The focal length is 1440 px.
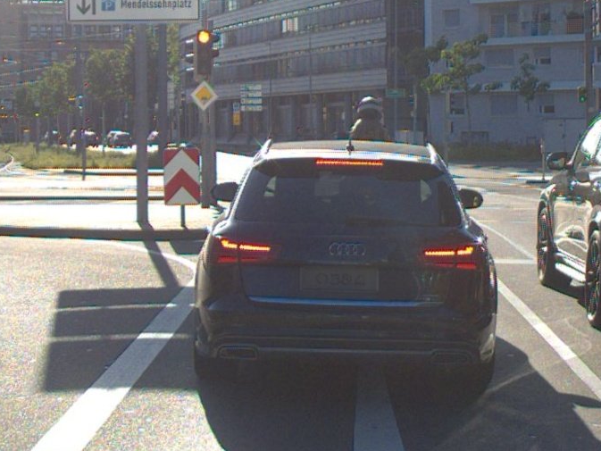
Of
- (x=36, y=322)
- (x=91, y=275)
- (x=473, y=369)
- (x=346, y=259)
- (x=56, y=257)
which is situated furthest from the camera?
(x=56, y=257)

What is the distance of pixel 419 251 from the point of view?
26.4 ft

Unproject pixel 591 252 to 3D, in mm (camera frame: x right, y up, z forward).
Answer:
(2471, -222, 12167)

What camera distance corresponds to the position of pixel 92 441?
7.22 m

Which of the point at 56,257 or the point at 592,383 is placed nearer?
the point at 592,383

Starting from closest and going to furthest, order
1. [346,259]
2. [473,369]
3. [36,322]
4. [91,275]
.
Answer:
[346,259]
[473,369]
[36,322]
[91,275]

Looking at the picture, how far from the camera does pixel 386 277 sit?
8.09 metres

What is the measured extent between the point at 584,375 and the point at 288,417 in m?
2.32

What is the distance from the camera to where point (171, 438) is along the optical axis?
24.1 ft

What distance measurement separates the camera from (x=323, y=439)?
24.8 ft

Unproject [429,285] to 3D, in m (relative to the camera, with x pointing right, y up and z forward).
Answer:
(0.72, -0.32, 8.10)

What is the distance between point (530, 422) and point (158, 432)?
201 cm

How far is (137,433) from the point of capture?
739 cm

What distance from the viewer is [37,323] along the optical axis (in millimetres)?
11707

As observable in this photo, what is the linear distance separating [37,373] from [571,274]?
672cm

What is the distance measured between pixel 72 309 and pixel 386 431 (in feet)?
18.2

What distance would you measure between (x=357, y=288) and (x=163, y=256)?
9.07 meters

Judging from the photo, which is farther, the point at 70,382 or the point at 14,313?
the point at 14,313

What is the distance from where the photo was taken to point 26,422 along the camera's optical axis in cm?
777

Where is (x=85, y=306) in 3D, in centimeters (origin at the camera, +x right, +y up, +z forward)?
(-186, -67, 1274)

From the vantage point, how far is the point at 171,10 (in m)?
21.3

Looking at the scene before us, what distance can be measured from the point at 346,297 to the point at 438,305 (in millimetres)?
524

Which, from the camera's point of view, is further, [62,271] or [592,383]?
[62,271]
